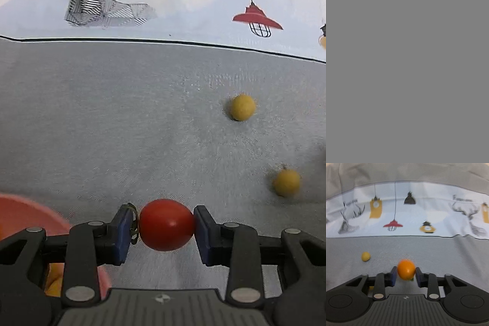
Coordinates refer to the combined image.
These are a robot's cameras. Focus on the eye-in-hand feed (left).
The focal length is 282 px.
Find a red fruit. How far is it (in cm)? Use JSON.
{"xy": [168, 225], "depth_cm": 13.0}
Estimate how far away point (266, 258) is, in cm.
9.2
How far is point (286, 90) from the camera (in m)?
0.32
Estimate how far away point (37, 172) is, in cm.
24.6
